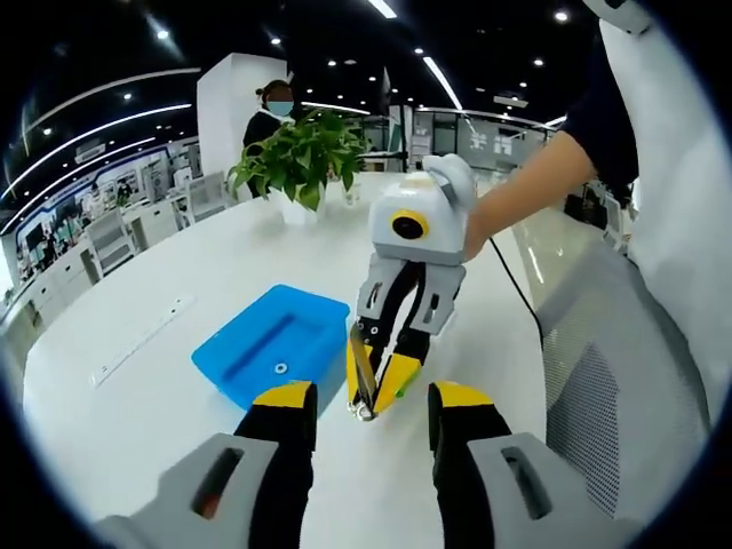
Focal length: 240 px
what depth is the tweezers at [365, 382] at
151 mm

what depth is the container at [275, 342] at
295 mm

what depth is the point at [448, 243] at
170 mm

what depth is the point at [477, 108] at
4301 mm

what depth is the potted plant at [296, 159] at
507 mm

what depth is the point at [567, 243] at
2840 mm

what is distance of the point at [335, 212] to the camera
798 mm

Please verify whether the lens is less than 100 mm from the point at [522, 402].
no

